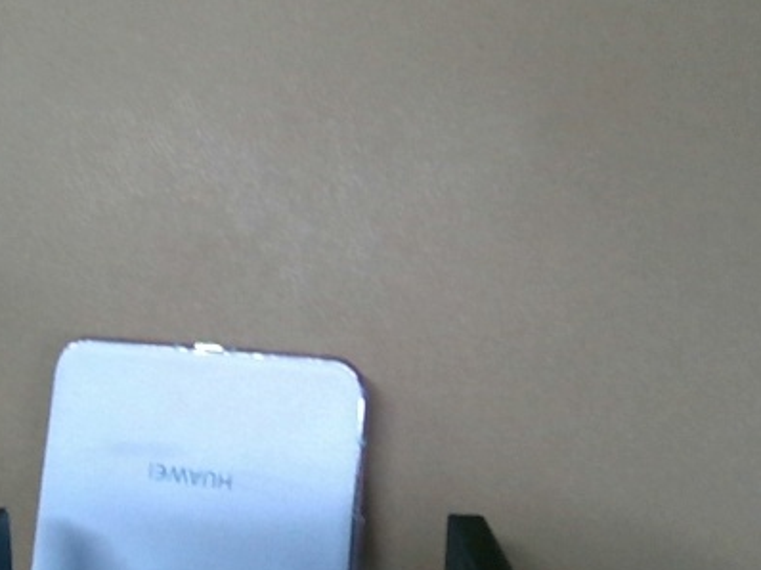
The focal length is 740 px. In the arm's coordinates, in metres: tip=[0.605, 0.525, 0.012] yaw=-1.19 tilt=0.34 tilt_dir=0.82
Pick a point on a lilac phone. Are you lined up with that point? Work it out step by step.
Lilac phone: pixel (194, 530)
Where the gripper would land: (242, 526)
Gap right in the image ≈ -0.011 m
Gap up in the image ≈ -0.001 m
Image right, in the arm's axes = (cos(yaw), sin(yaw)) = (cos(-1.19), sin(-1.19)) = (0.372, -0.928)
Image up, in the arm's axes = (-sin(yaw), cos(yaw)) = (0.928, 0.372)
Move = gap right × image right + gap up × image up = -0.011 × (0.372, -0.928) + (-0.001) × (0.928, 0.372) = (-0.005, 0.010) m
Goal = tip + move = (0.605, 0.525) + (-0.005, 0.010) = (0.600, 0.535) m
Distance to move = √((-0.005)² + 0.010²) = 0.011 m
Lined up (within 0.02 m)? 0.011 < 0.02, so yes
